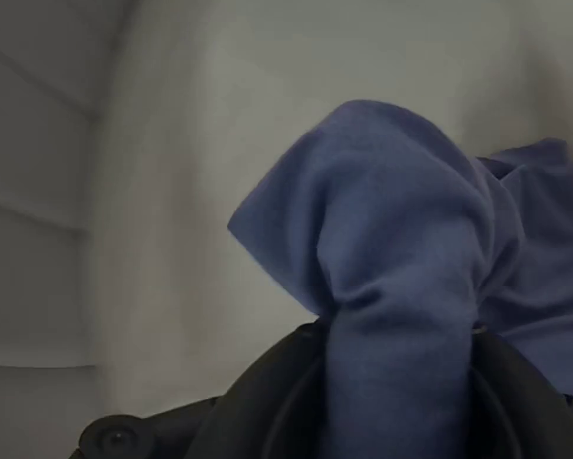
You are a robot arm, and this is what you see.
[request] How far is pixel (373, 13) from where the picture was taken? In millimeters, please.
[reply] Seen from the camera, pixel (373, 13) lies at a depth of 249 mm.
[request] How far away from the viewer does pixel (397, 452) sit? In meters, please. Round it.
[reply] Pixel (397, 452) appears at a camera distance of 0.07 m.
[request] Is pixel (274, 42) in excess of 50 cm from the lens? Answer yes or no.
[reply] No
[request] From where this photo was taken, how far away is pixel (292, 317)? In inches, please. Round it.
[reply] From where the picture was taken, pixel (292, 317) is about 9 in away.
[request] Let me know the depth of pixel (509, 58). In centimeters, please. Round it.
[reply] The estimated depth of pixel (509, 58) from the camera is 19 cm.
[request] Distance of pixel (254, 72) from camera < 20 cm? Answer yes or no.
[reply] No
